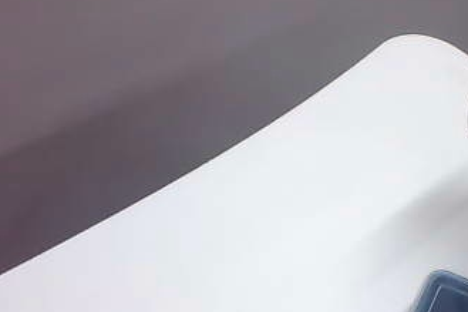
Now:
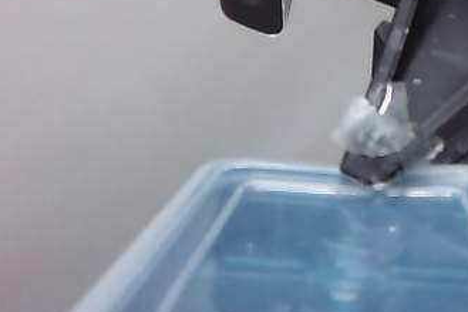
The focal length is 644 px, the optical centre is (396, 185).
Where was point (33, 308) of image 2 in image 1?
out of view
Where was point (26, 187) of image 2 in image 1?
out of view
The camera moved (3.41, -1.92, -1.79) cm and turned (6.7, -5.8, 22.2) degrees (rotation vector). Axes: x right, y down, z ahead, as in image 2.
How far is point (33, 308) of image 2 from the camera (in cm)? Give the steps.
Same point in image 1: out of view, so can't triangulate
Depth ≈ 65.1 cm
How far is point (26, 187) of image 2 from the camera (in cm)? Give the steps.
Same point in image 1: out of view, so can't triangulate
Depth ≈ 61.3 cm
